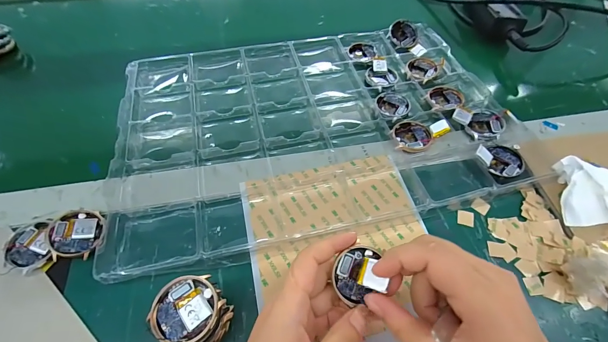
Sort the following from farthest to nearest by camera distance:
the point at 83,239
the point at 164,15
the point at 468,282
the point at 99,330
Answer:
the point at 164,15, the point at 83,239, the point at 99,330, the point at 468,282

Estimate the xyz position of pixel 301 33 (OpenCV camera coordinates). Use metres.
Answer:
(-0.005, -0.223, 0.491)

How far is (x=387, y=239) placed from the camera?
11.40 inches

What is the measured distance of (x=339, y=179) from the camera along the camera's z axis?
0.32 meters

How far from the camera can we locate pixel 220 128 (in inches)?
14.41

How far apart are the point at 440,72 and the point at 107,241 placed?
442mm

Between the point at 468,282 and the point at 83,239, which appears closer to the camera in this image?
the point at 468,282

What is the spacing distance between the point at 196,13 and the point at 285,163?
0.35 m

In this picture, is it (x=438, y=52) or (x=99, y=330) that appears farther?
(x=438, y=52)

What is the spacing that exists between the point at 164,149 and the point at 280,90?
0.17 meters

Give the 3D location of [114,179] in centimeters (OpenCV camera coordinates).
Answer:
(-19.7, 0.9, 31.4)

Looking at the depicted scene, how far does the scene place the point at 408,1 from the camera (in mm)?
552

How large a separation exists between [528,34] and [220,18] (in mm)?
544

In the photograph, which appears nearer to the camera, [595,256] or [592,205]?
[595,256]

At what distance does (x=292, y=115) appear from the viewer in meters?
0.38

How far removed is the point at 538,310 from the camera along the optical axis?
25.8cm

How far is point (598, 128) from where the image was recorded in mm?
371

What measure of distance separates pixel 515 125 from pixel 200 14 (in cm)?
49.7

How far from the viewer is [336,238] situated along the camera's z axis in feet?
0.74

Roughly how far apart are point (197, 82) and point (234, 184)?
0.584ft

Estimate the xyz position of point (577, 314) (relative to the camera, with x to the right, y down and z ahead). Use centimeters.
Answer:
(23.2, 12.2, 25.7)

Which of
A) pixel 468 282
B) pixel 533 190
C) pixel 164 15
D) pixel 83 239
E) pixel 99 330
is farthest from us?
pixel 164 15

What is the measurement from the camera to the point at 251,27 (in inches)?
19.55
